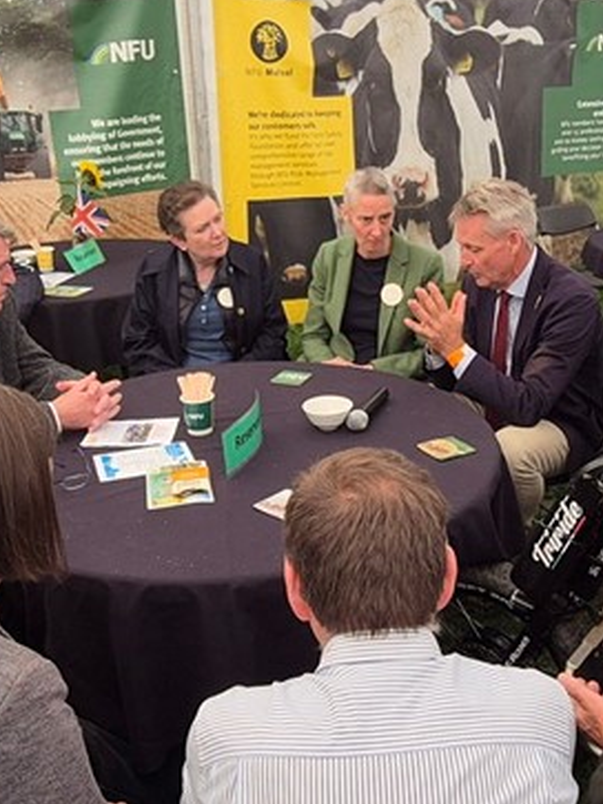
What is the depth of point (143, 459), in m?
2.77
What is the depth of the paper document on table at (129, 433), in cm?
299.8
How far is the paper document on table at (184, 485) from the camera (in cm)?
258.0
